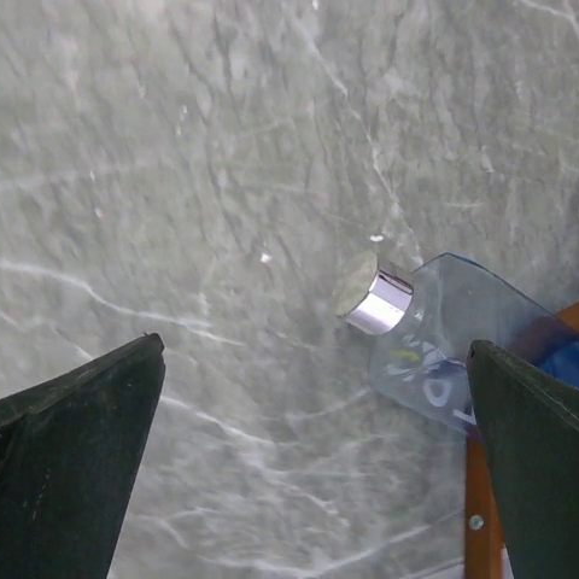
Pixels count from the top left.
If only the gripper can be moved, which way, right or left, should it go in the camera image to line up with the bottle located at (433, 308)? right
If the gripper must avoid moving toward the bottle located at (433, 308), should it shift right or left in the camera image? left
